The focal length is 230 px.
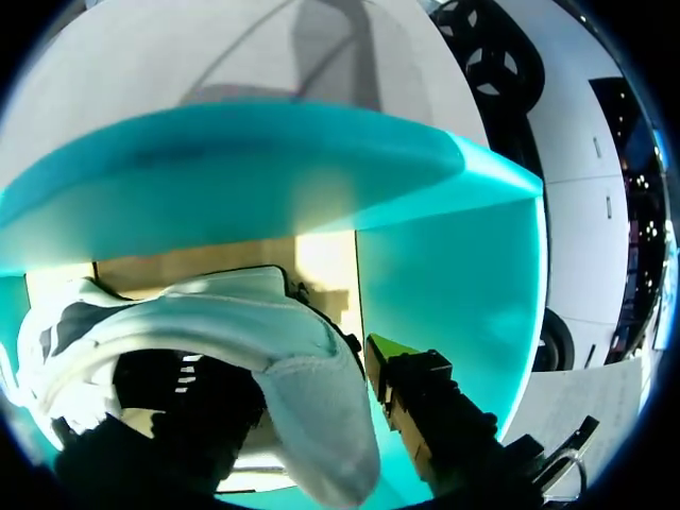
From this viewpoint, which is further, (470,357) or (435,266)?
(435,266)

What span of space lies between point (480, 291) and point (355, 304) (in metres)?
0.11

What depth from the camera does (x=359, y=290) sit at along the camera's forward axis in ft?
0.58

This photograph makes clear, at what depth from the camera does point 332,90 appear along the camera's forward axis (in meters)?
0.17

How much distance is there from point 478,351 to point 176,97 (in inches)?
10.46

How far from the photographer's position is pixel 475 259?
7.9cm

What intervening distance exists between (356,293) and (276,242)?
0.07m

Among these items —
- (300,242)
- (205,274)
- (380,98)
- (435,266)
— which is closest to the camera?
(435,266)

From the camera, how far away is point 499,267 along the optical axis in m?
0.07

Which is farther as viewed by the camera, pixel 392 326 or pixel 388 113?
pixel 388 113

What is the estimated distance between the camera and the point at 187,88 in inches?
4.80

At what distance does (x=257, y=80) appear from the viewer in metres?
0.14

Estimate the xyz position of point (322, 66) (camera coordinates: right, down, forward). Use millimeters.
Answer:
(-10, -186, 165)

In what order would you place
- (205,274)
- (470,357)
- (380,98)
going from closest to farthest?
(470,357) < (205,274) < (380,98)

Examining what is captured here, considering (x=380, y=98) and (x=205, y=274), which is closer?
(x=205, y=274)

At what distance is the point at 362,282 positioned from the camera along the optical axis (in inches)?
6.69

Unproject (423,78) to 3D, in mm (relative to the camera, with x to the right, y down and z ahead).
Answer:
(122, -237, 215)

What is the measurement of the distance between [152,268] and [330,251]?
13.4 centimetres

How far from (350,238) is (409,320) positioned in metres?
0.08

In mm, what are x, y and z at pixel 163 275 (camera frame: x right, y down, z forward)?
(-117, 15, 123)

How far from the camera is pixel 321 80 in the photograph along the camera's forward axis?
16.5cm

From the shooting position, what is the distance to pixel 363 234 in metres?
0.16
